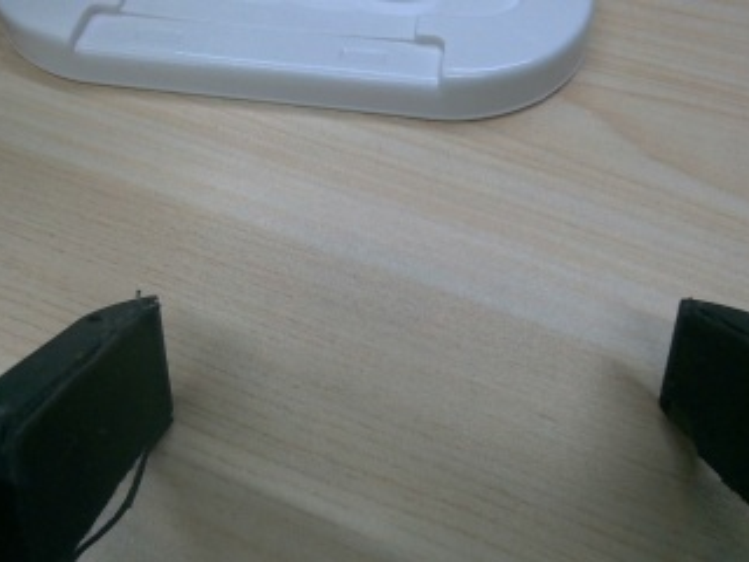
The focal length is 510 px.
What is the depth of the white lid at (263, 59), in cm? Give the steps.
Actual size: about 14.6 cm
Edge pixels: (29, 59), (579, 59)
Apparent size = 579 - 29 = 550 px
Depth = focal length * actual size / apparent size = 510 * 14.6 / 550 = 13.5 cm
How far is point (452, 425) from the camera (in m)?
0.096
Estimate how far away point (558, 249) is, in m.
0.113
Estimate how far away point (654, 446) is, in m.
0.094
